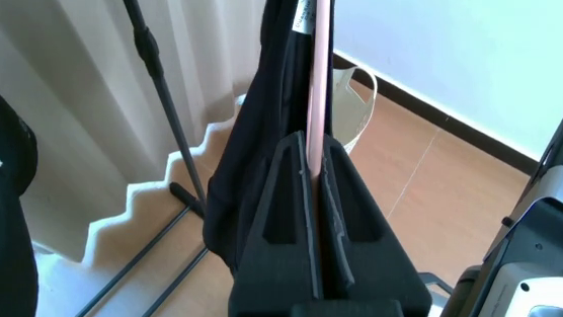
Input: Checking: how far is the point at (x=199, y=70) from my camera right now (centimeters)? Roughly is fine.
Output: Its depth is about 106 cm.
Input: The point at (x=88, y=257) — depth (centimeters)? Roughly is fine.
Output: About 115 cm.
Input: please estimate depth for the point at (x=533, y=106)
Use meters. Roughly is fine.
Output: About 1.21 m.
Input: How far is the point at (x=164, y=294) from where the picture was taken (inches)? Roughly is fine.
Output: 43 in or so.
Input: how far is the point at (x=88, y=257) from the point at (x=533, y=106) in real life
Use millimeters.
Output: About 1711 mm apart.
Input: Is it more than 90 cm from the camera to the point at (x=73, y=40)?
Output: No
